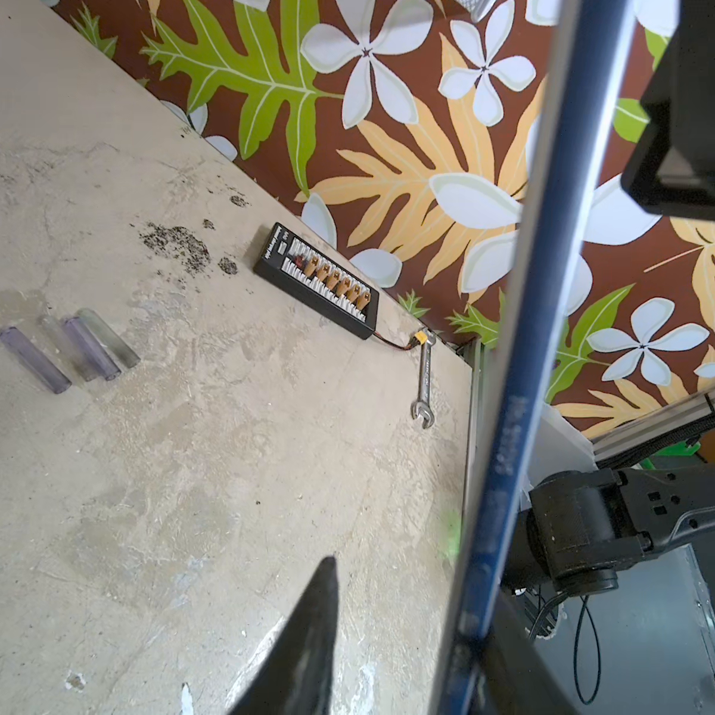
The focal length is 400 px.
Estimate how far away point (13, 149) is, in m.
0.312
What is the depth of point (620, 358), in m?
0.600
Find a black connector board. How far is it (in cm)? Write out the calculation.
Pixel: (292, 264)
Edge pixels: (265, 246), (376, 318)
Span in the image = √((376 − 265)² + (318 − 246)²) = 132 px
Physical span ≈ 13.8 cm
Distance from the camera = focal length × physical span / span in the image = 400 × 13.8 / 132 = 41.8 cm
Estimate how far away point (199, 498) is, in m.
0.276
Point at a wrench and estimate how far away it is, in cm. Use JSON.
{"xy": [420, 408], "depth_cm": 46.8}
